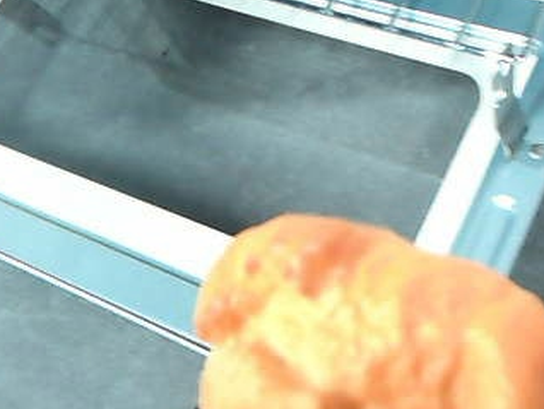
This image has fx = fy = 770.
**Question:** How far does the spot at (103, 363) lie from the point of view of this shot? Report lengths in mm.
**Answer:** 315 mm or so.

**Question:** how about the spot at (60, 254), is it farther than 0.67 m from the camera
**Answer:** no

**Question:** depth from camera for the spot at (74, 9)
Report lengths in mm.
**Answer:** Depth: 401 mm.

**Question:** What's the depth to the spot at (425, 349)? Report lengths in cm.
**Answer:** It's about 9.0 cm away.

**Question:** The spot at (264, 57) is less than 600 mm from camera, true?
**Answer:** yes

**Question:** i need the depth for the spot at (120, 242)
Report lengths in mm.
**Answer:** I'd say 287 mm.

